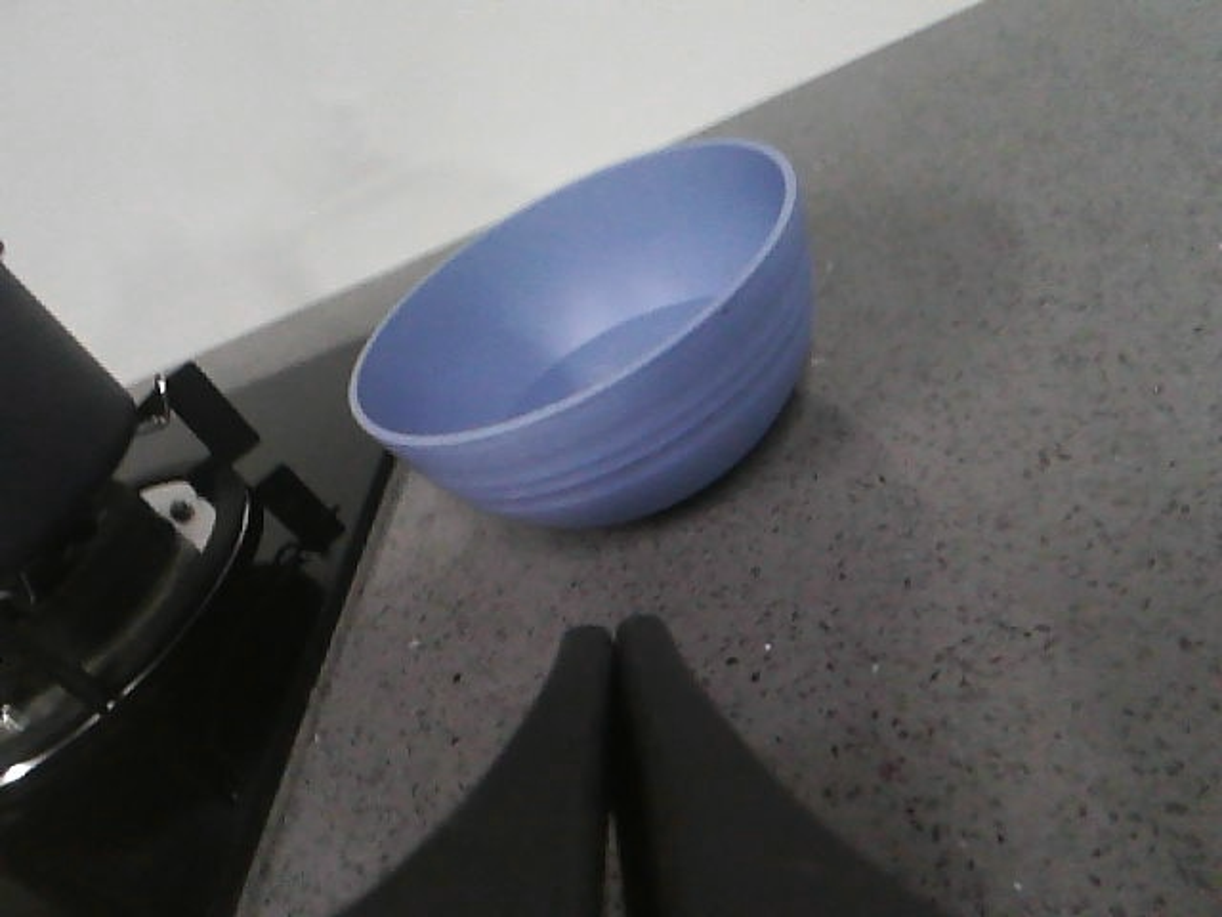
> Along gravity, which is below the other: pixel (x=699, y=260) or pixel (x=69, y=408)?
pixel (x=699, y=260)
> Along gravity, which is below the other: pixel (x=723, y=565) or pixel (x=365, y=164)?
pixel (x=723, y=565)
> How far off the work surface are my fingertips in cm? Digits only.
9.4
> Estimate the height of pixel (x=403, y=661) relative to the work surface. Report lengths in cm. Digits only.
0.0
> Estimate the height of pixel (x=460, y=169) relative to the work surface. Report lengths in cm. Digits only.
3.2
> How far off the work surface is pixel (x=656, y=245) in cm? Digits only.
4.2
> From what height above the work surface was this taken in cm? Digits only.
18.1
